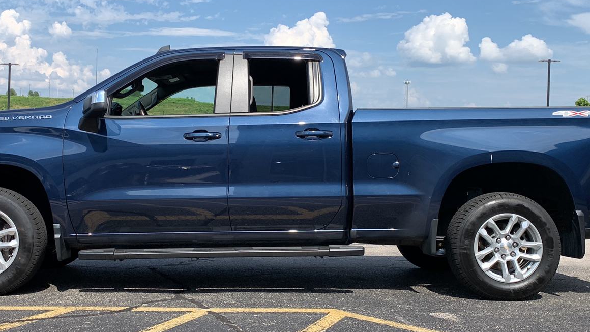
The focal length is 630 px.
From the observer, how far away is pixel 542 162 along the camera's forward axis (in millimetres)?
5141

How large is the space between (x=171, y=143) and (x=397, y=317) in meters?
2.13

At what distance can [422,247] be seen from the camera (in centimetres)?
526

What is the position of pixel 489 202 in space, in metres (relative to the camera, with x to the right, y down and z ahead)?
(1.54, 0.29, 5.14)

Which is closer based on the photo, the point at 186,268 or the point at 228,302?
the point at 228,302

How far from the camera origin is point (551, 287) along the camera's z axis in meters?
5.83

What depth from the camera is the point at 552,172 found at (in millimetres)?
5272

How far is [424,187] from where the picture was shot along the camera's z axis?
5094 mm

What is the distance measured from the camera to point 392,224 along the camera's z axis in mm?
5123

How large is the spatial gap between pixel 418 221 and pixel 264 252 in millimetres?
1264

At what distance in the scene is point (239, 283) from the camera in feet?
18.6

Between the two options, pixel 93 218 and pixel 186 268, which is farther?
pixel 186 268

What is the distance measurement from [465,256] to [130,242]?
2663 millimetres

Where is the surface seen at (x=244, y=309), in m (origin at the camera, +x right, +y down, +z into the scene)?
(-0.37, 1.05, 4.66)

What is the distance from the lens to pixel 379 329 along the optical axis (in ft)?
13.8

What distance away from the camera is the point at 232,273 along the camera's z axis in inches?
244

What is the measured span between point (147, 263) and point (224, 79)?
100 inches

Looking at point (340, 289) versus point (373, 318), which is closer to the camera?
point (373, 318)

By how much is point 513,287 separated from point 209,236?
2.43 m

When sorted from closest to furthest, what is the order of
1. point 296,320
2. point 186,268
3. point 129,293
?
point 296,320 → point 129,293 → point 186,268

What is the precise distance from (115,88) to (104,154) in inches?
22.8

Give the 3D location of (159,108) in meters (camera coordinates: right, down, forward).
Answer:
(-1.13, -0.48, 5.20)

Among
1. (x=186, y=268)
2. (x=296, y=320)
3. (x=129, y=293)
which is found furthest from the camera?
(x=186, y=268)
